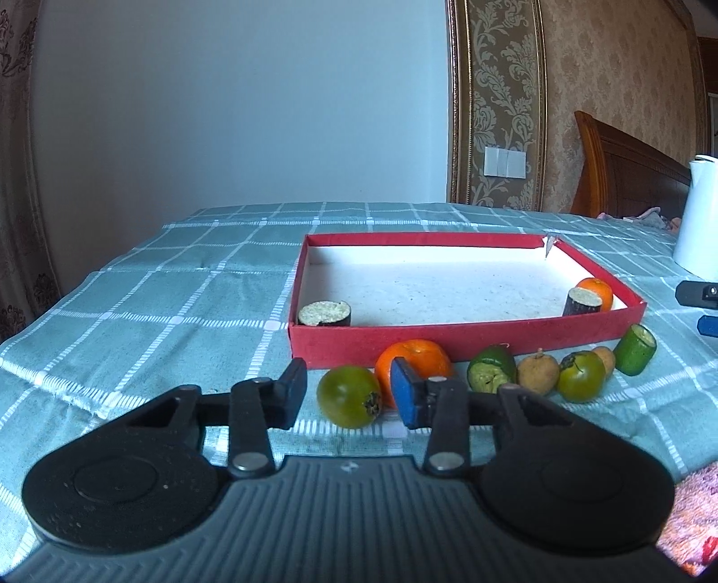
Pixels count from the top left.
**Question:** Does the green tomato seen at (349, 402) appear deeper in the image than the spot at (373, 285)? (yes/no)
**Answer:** no

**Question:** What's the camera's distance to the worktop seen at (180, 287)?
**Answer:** approximately 0.323m

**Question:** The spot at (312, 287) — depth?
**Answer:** approximately 0.319m

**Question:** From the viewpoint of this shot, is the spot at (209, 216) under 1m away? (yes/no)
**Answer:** yes

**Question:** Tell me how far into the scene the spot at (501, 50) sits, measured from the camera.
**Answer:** approximately 0.757m

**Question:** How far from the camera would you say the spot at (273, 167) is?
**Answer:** approximately 0.836m

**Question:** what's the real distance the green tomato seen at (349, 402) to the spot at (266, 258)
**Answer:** approximately 0.277m

